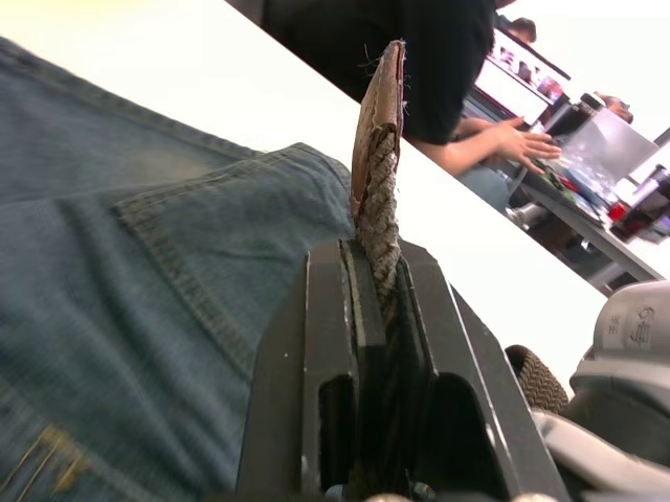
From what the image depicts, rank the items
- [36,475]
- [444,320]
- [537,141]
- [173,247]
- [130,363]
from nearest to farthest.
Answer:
[444,320] → [36,475] → [130,363] → [173,247] → [537,141]

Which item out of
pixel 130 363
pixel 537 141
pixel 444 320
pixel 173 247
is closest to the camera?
pixel 444 320

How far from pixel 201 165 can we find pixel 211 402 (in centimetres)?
19.6

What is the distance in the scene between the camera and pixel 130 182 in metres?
0.26

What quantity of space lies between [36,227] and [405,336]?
7.23 inches

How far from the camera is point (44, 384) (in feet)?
0.46

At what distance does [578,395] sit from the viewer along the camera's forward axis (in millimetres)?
171

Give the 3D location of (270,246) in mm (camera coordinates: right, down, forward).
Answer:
(-38, -1, 251)

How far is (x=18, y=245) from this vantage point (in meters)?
0.17

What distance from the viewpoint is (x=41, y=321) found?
0.504ft

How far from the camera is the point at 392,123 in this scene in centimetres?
8.0

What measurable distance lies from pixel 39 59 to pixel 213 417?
0.982 ft

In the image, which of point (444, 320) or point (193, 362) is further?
point (193, 362)

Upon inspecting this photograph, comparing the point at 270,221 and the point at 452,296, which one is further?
the point at 270,221

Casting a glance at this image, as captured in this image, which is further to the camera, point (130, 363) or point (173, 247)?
point (173, 247)

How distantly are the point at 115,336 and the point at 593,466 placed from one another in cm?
17.4

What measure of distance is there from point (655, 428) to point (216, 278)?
197 mm

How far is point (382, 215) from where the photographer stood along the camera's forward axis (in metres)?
0.07

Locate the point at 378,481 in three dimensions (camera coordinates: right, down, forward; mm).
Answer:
(7, 37, 65)

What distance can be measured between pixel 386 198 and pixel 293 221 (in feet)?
0.65

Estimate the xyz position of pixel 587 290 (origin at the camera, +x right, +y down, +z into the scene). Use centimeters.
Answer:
(36.4, 6.0, 57.7)

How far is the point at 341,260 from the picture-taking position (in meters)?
0.07

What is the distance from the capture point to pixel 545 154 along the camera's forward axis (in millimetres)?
1016
